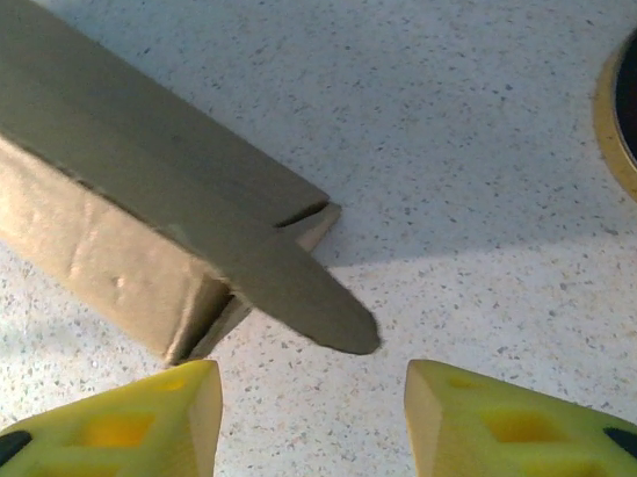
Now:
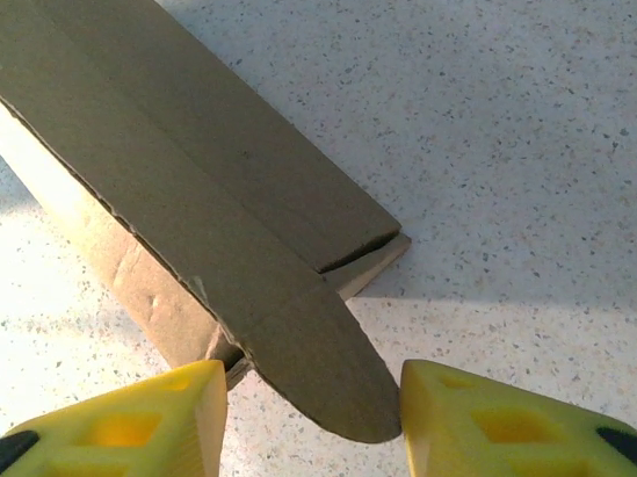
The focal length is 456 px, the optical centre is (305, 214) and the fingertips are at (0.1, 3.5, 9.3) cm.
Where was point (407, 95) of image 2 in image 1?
[318, 70]
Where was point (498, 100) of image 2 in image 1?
[400, 68]
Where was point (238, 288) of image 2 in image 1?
[212, 233]
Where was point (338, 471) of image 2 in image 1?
[300, 432]
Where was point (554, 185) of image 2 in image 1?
[457, 139]
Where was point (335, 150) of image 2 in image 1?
[256, 129]
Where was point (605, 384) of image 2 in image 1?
[519, 306]
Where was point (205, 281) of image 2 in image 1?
[182, 227]
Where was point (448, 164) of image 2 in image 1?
[364, 130]
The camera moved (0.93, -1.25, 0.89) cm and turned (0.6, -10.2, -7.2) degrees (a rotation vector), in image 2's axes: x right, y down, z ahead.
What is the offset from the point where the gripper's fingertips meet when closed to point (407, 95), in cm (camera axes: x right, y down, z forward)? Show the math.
Same point in image 1: (318, 70)
Lens distortion: small
Without the rotation = (318, 70) rotated by (-0.6, 10.2, 7.2) degrees = (418, 80)
Parallax in y = 80 - 95 = -15 px
Pixels from centre = 80 - 214 = -134 px
Depth = (focal length · move down - pixels from centre · move ahead) / parallax = (456 · (-1.25) - (-134) · 0.89) / (-15) = (-570 - (-119.26)) / (-15) = -450.74 / (-15) = 30.0 cm
Right of the camera = (x - centre x) · depth / focal length = (407 - 305) · 30.0 / 456 = 6.7 cm
Down from the camera = (y - centre y) · depth / focal length = (95 - 214) · 30.0 / 456 = -7.8 cm
From the fingertips = (right, down, depth) - fingertips = (6.7, -7.8, 30.0) - (0.1, 3.5, 9.3) = (6.6, -11.3, 20.7) cm
Between the fingers? no
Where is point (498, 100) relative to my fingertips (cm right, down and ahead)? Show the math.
Same point in image 1: (400, 68)
Lens distortion: small
Without the rotation = (400, 68) rotated by (-0.6, 10.2, 7.2) degrees = (507, 84)
Parallax in y = 84 - 100 = -16 px
Pixels from centre = 84 - 214 = -130 px
Depth = (focal length · move down - pixels from centre · move ahead) / parallax = (456 · (-1.25) - (-130) · 0.89) / (-16) = (-570 - (-115.7)) / (-16) = -454.3 / (-16) = 28.4 cm
Right of the camera = (x - centre x) · depth / focal length = (498 - 305) · 28.4 / 456 = 12.0 cm
Down from the camera = (y - centre y) · depth / focal length = (100 - 214) · 28.4 / 456 = -7.1 cm
From the fingertips = (right, down, depth) - fingertips = (12.0, -7.1, 28.4) - (0.1, 3.5, 9.3) = (11.9, -10.6, 19.1) cm
Between the fingers? no
